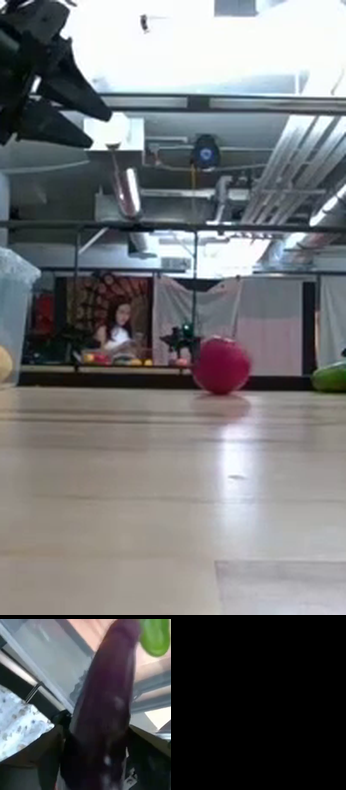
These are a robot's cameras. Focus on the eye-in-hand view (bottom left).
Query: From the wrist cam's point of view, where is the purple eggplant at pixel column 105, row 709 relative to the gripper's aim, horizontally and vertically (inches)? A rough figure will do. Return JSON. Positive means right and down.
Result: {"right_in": 0, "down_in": -1}
